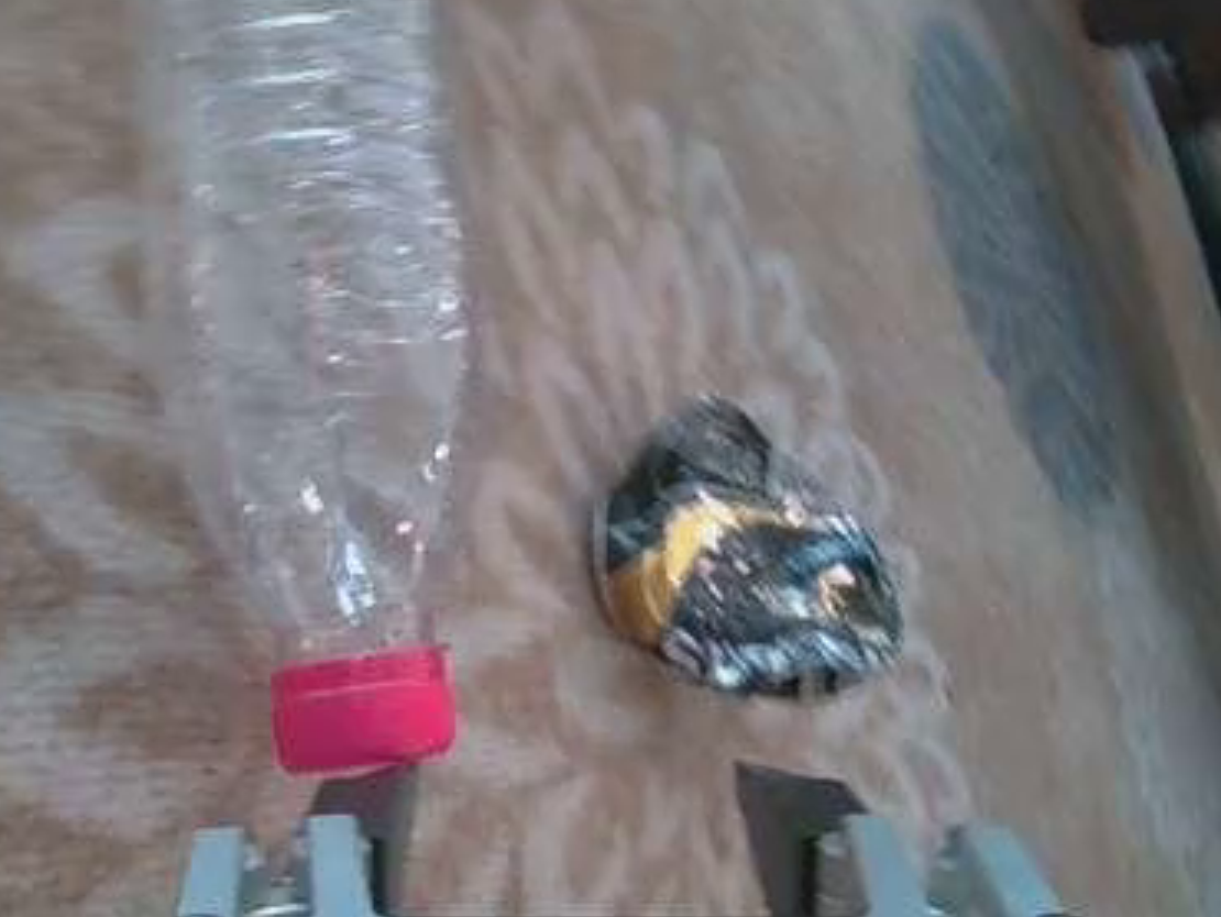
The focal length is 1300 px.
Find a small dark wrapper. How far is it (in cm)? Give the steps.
Pixel: (727, 569)
Edge pixels: (629, 472), (850, 680)
Size in the image = √((850 - 629)² + (680 - 472)²) = 303 px
Physical size ≈ 8.3 cm
Depth = focal length · physical size / size in the image = 1300 · 8.3 / 303 = 35.6 cm
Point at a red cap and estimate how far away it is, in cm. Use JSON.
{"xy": [361, 714], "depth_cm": 21.4}
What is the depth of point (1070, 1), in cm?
144.8
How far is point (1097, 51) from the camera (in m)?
1.522
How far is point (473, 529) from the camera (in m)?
0.316
